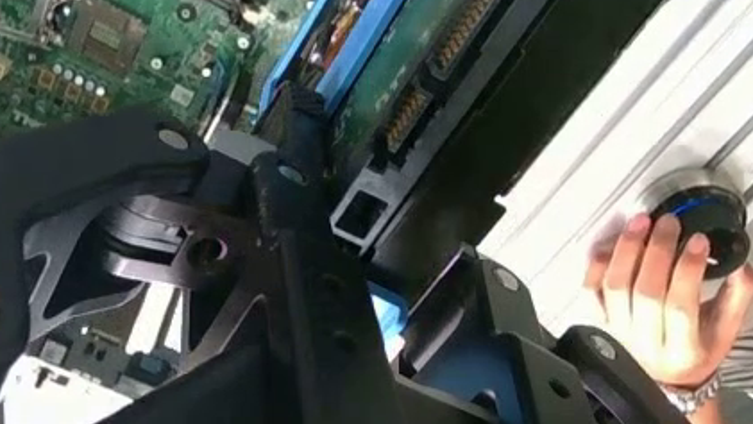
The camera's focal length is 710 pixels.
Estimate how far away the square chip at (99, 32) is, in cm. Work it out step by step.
Real span ≈ 4.1 cm
Edges: (75, 21), (137, 50)
Span in the image = sqrt((137 - 75)^2 + (50 - 21)^2) = 68 px
Distance from the camera = focal length * real span / span in the image = 710 * 4.1 / 68 = 42.8 cm
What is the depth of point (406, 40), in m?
0.135
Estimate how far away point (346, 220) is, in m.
0.134
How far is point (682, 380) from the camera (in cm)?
52.2
